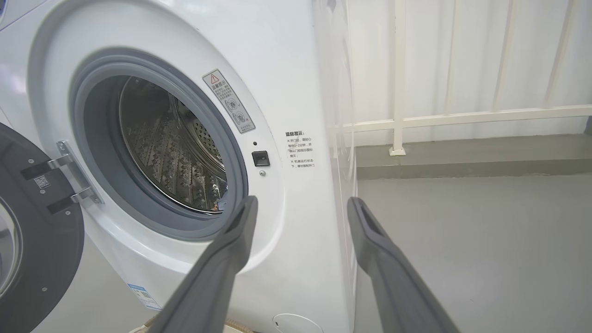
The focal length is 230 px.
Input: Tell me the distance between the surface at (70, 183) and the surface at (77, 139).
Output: Roughly 9.6 cm
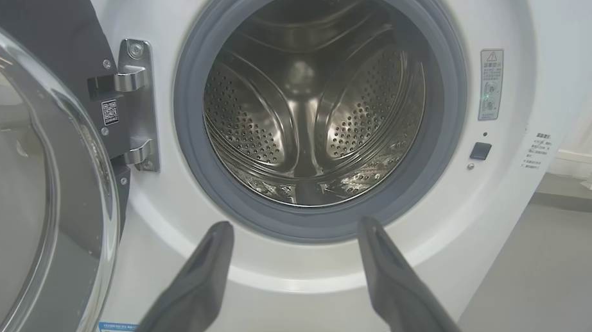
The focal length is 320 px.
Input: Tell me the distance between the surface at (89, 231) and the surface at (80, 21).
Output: Roughly 14.5 cm
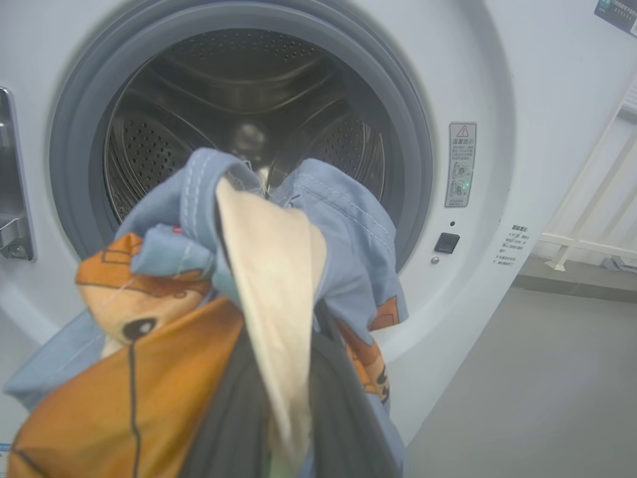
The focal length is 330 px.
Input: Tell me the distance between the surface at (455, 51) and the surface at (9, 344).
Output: Roughly 46.0 cm
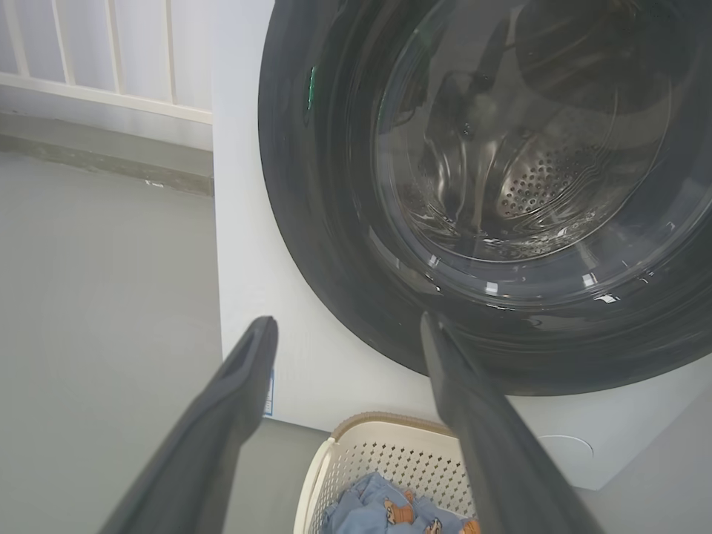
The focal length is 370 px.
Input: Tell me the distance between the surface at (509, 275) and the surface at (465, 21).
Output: Roughly 24.4 cm
